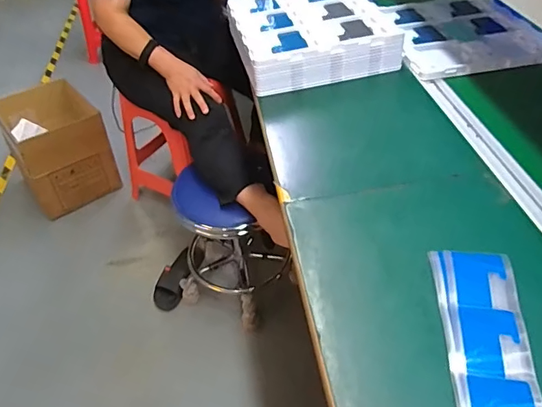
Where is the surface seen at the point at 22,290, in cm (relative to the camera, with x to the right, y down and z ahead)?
(-77.0, 27.0, 140.0)

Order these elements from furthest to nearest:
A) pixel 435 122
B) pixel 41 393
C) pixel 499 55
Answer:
pixel 41 393 → pixel 499 55 → pixel 435 122

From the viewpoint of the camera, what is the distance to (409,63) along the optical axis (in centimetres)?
85.1

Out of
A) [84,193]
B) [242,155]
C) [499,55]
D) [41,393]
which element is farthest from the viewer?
[84,193]

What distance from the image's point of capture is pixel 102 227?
1.582 meters

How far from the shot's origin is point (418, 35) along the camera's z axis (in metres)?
0.938

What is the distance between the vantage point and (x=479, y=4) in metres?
1.023

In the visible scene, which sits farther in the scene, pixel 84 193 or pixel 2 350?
pixel 84 193

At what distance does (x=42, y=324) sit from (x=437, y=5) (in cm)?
136.1

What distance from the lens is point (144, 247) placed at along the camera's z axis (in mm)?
1559

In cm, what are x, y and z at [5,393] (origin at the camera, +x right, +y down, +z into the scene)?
(-72.6, 51.9, 123.1)

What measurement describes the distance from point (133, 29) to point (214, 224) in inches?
21.88

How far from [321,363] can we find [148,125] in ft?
4.437

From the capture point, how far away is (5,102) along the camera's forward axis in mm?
1644

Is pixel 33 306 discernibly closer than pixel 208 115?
No

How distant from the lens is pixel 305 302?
0.518 meters

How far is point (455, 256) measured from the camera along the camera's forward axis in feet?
1.756

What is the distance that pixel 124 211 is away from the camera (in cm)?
165.7

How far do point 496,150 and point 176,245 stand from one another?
3.762ft

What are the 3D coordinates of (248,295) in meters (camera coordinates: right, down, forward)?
(-0.062, 0.256, 1.269)

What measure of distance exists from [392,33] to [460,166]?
294 millimetres

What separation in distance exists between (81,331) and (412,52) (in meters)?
1.181

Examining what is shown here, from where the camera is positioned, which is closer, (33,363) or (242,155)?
(242,155)
